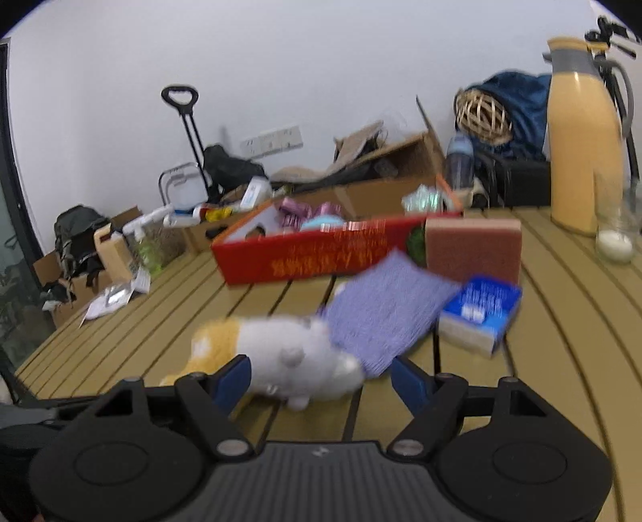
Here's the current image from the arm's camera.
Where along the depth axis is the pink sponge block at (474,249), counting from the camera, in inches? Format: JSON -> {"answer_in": 9.9}
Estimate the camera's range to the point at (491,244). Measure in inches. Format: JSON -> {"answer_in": 9.6}
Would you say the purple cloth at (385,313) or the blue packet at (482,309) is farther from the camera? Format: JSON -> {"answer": "purple cloth"}
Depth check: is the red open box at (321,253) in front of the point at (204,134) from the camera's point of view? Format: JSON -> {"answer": true}
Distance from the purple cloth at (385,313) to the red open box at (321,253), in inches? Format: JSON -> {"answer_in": 5.3}
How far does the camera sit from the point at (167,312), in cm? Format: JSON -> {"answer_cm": 41.0}
